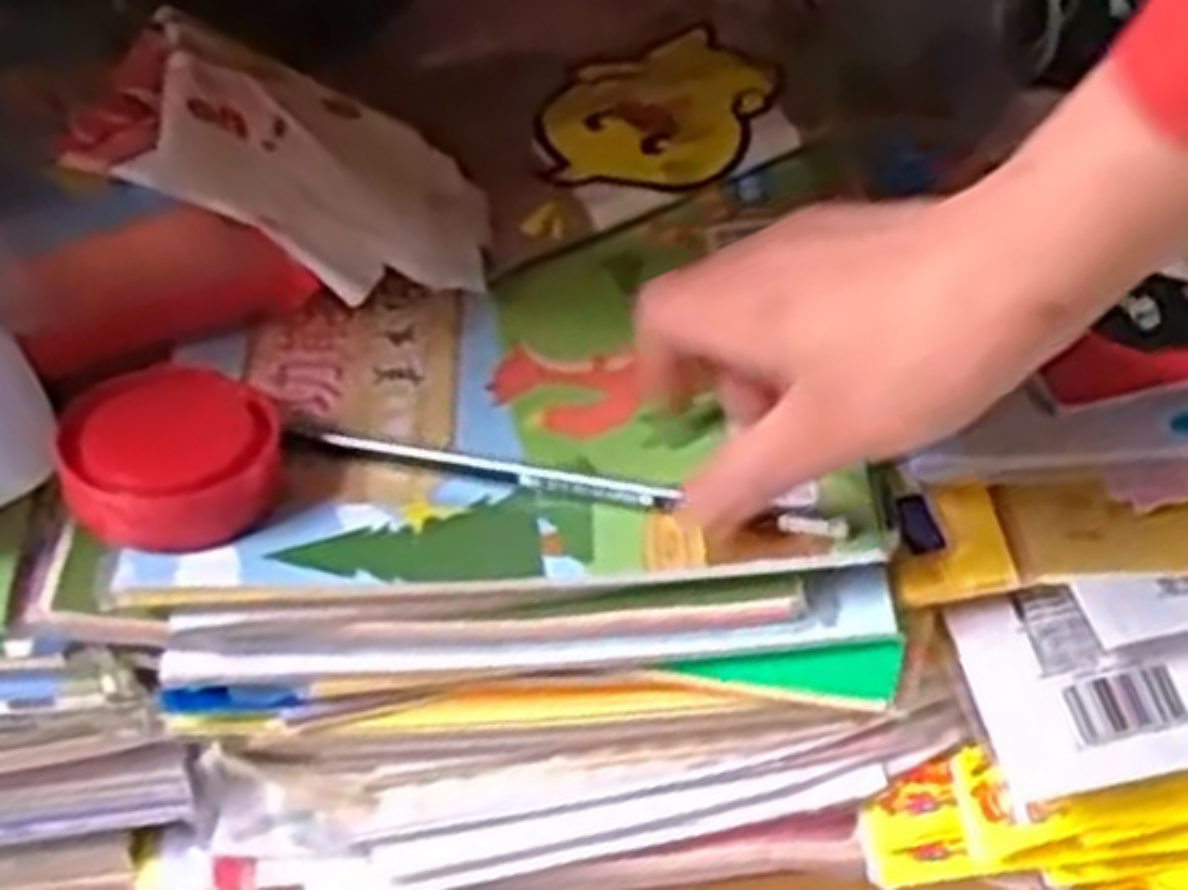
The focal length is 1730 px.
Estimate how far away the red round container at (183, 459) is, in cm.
49.2
